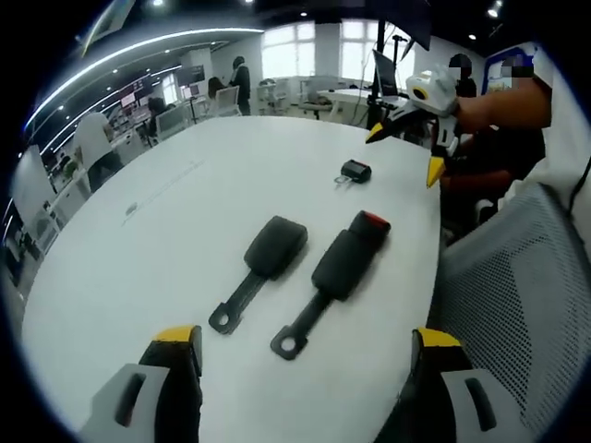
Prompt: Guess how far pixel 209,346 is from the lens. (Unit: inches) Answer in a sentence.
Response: I'd say 6.4 inches.

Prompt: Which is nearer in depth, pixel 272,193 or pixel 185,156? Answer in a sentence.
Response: Pixel 272,193 is closer.

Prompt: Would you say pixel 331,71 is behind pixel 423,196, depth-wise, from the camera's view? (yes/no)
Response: Yes.

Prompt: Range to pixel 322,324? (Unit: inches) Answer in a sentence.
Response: I'd say 7.3 inches.

